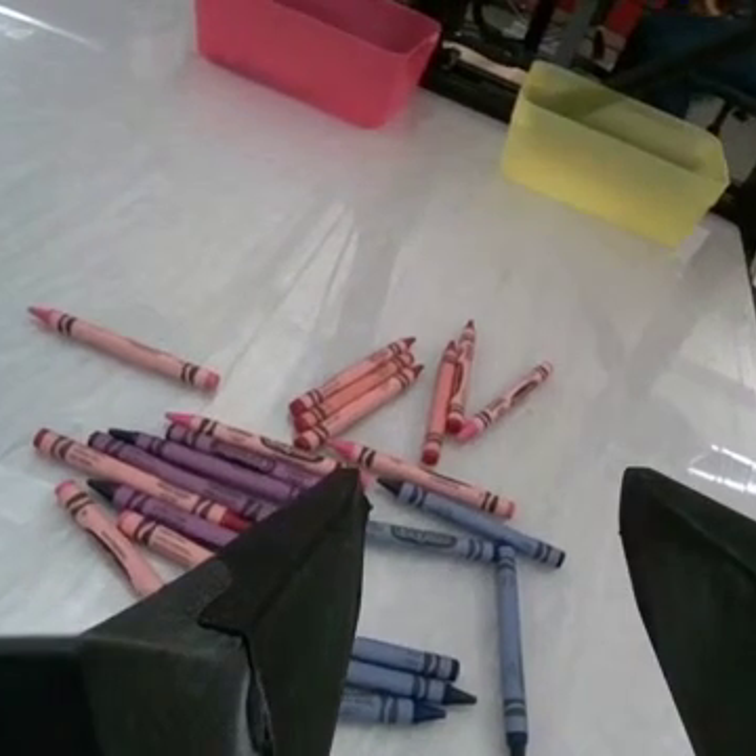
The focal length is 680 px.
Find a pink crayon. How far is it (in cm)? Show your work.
Location: (76, 328)
Opposite edges: (31, 311), (216, 384)
Size in pixels = √((216 - 31)² + (384 - 311)²) = 199 px
Physical size ≈ 9.4 cm
Depth = focal length × physical size / size in pixels = 680 × 9.4 / 199 = 32.1 cm
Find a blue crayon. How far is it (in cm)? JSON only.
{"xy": [408, 492], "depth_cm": 30.7}
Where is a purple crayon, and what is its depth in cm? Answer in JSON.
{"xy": [194, 526], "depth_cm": 26.0}
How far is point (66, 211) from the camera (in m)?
0.382
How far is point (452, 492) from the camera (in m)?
0.314
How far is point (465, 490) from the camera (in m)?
0.316
